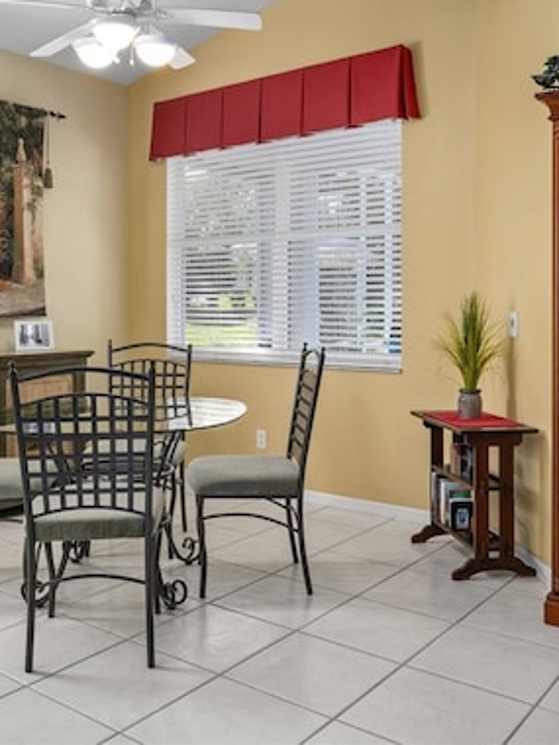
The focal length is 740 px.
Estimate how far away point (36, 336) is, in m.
4.824
